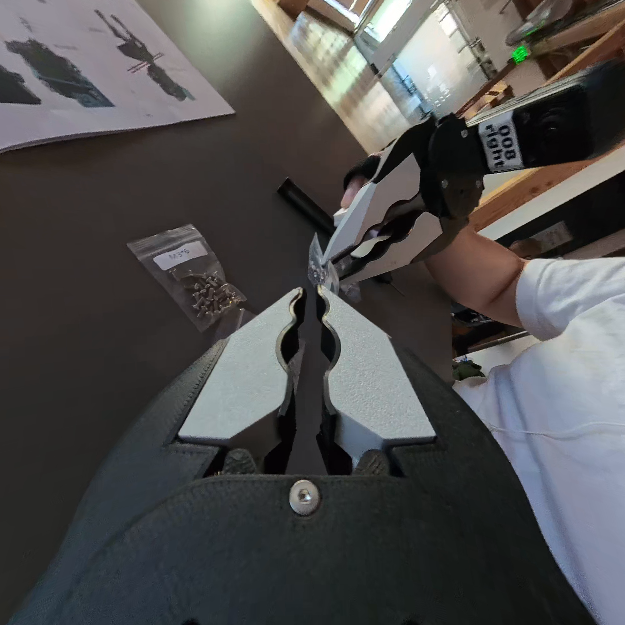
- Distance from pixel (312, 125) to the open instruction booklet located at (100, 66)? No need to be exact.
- The direct distance between the open instruction booklet located at (100, 66) and pixel (312, 125) works out to 11 inches.
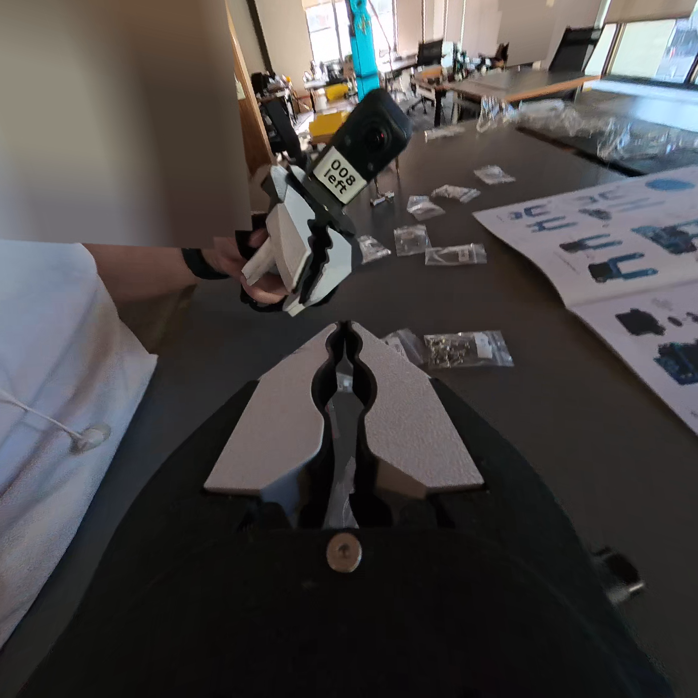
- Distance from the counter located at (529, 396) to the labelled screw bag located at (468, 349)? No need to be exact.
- The direct distance between the labelled screw bag located at (468, 349) and the counter located at (529, 396) works out to 2 inches.
